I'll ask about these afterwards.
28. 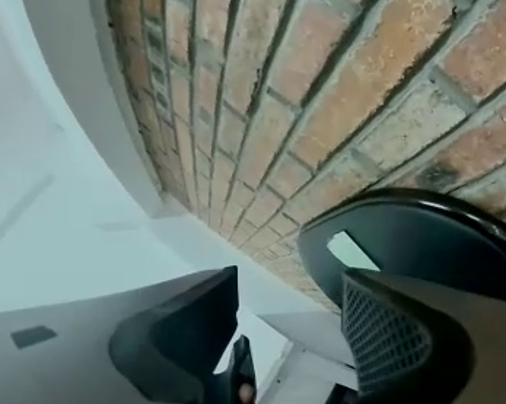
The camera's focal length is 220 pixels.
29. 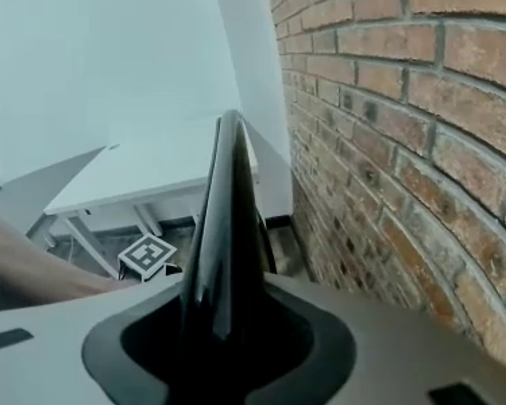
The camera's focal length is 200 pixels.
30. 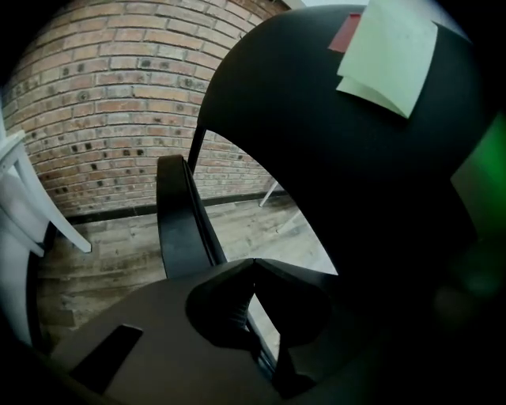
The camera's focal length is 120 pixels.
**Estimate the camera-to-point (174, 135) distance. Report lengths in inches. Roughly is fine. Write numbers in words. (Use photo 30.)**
nineteen inches

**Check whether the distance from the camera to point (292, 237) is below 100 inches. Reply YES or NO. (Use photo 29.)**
YES

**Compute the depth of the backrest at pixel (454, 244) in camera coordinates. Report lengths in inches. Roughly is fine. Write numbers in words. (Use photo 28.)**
six inches

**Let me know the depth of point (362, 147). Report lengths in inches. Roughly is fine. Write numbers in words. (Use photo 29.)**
fifteen inches

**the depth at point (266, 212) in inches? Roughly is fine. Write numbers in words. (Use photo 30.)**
fifty-one inches

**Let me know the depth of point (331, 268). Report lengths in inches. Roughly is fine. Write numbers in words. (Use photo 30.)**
forty-five inches

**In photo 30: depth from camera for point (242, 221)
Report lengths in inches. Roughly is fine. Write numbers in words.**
forty-two inches

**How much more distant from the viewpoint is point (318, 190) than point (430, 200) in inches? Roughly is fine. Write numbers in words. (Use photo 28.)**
six inches

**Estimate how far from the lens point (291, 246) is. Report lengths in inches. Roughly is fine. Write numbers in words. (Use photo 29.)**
forty-nine inches

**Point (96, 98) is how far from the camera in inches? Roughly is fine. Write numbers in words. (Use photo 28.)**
fifteen inches

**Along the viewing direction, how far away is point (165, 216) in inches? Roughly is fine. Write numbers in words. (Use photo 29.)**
fifty-three inches

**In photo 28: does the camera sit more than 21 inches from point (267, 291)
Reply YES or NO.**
YES

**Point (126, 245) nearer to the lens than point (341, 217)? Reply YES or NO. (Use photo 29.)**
NO

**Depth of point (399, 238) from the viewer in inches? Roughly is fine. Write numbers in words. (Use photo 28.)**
eight inches

